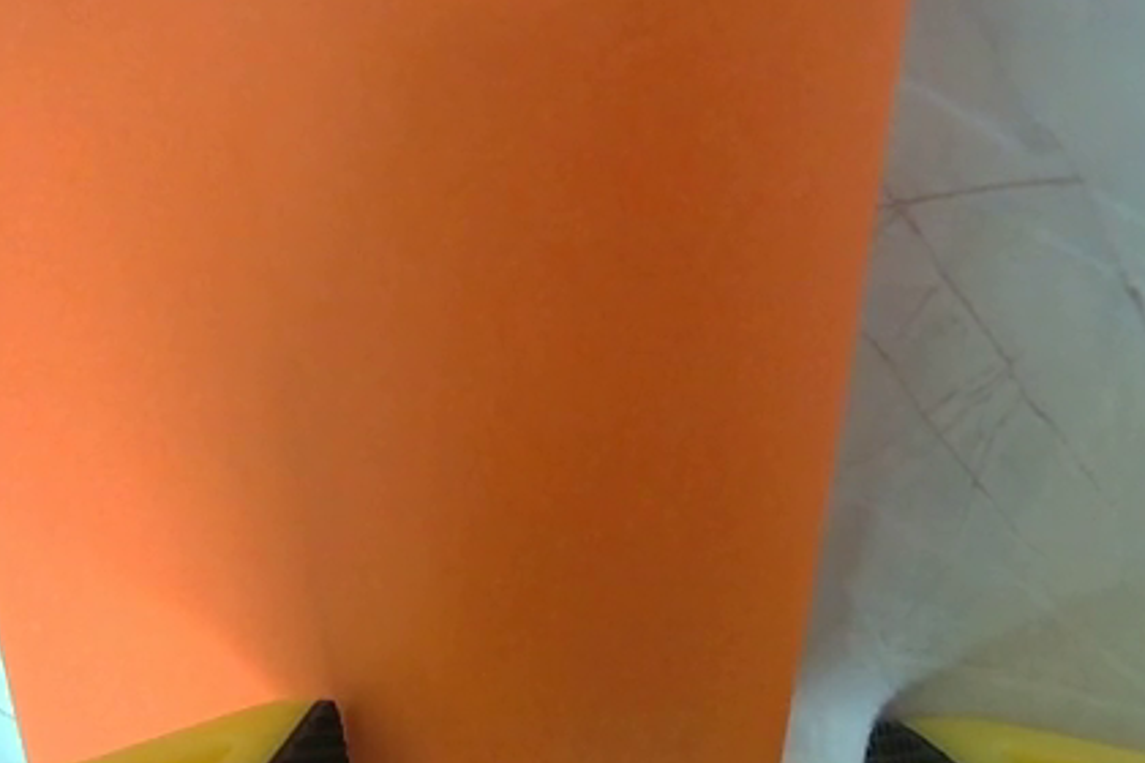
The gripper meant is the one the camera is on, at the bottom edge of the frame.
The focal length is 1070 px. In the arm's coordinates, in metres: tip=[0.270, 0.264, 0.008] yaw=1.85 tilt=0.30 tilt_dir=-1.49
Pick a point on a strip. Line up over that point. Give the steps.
Strip: pixel (402, 183)
Going straight down, the gripper lands at: (622, 749)
Offset right in the picture ≈ -0.016 m
Offset up in the picture ≈ 0.049 m
Picture right, in the arm's axes = (cos(yaw), sin(yaw)) = (cos(1.85), sin(1.85)) = (-0.276, 0.961)
Picture up, in the arm's axes = (-sin(yaw), cos(yaw)) = (-0.961, -0.276)
Move = offset right · picture right + offset up · picture up = -0.016 · (-0.276, 0.961) + 0.049 · (-0.961, -0.276) = (-0.043, -0.029) m
New position = tip + move = (0.270, 0.264) + (-0.043, -0.029) = (0.227, 0.235) m
Distance to move = √((-0.043)² + (-0.029)²) = 0.052 m
Lined up before the move (within 0.02 m)? 0.052 ≥ 0.02, so no
